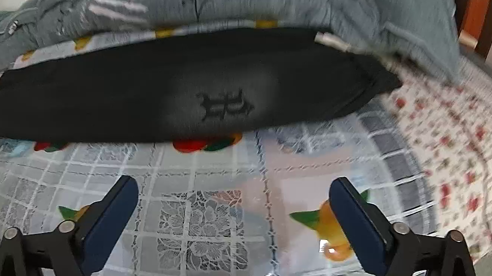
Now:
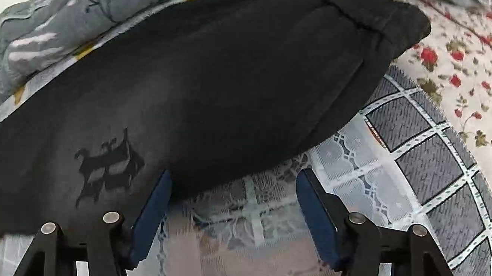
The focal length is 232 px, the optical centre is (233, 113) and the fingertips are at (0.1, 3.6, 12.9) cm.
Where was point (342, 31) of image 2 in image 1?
[356, 75]
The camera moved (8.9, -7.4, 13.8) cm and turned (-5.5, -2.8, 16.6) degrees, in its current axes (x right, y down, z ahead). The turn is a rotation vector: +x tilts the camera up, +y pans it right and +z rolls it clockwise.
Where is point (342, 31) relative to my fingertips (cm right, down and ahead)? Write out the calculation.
Match in image 1: (356, 75)
Lens distortion: too large to triangulate
Depth by eye: about 14.2 cm
Right of the camera: about 7.6 cm
Down from the camera: about -5.7 cm
From the fingertips = (right, down, depth) - fingertips = (7.6, -5.7, 14.2) - (0.1, 3.6, 12.9) = (7.5, -9.3, 1.3) cm
If I closed now, would that point be between the fingertips? no
